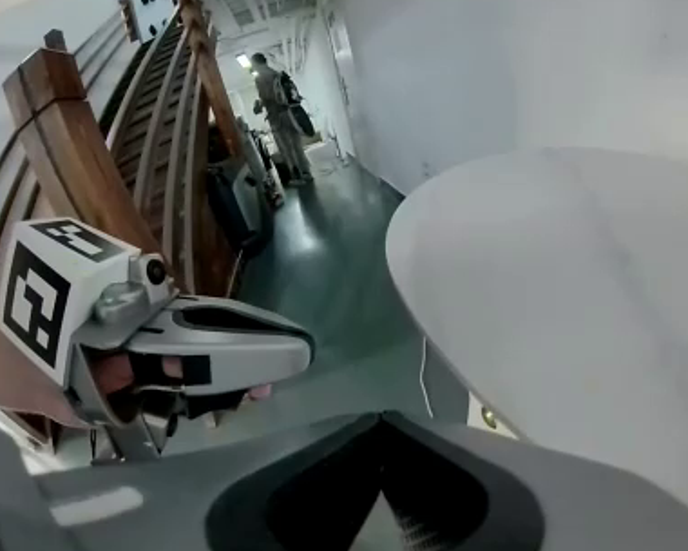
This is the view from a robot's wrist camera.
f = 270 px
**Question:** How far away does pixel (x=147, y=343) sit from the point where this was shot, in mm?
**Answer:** It's roughly 135 mm from the lens.

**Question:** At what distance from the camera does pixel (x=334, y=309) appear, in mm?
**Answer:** Its depth is about 1441 mm.

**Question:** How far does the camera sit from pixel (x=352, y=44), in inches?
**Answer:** 81.4 in from the camera.

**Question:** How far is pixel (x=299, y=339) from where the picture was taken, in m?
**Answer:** 0.169 m.

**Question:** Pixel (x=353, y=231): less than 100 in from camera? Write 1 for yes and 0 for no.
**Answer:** 1

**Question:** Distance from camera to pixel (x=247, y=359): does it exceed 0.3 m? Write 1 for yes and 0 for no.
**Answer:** 0

